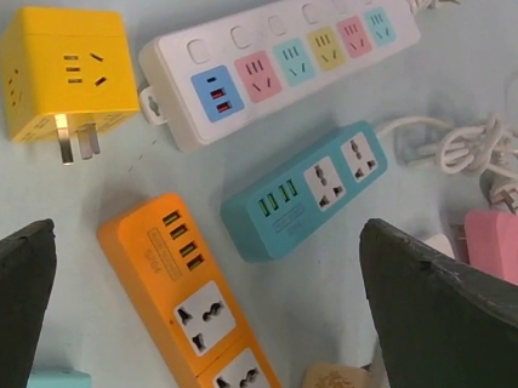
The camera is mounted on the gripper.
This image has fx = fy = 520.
### Turned upside down by a half turn, would the image show the yellow cube plug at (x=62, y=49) in its left half?
no

### If the photo were mistakenly rotated 180 degrees and then flipped left-to-right, which side of centre would the yellow cube plug be on, left or right?
left

### Drawing a vertical line through the orange power strip at (x=152, y=240), how many of the teal power strip at (x=273, y=215) and the orange power strip at (x=152, y=240) lie strictly to its right in the picture: none or one?
one

### If someone named the wrong side of the orange power strip at (x=152, y=240) for the teal power strip at (x=273, y=215) from the camera's view, which side would a correction say: right or left?
right

